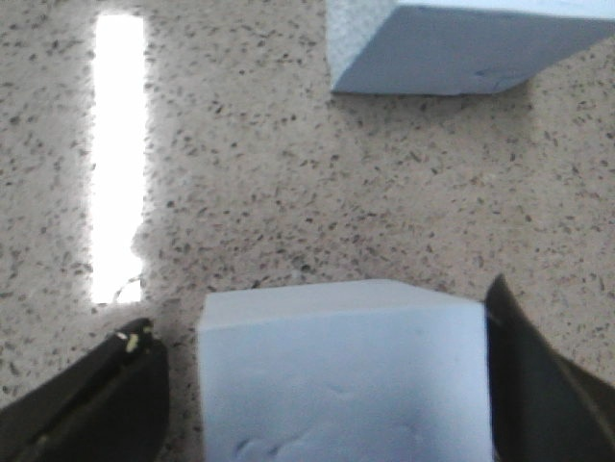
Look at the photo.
Is the block at pixel (426, 47) at a distance of less than 5 cm from the tips of the gripper fingers? Return a boolean.
=> false
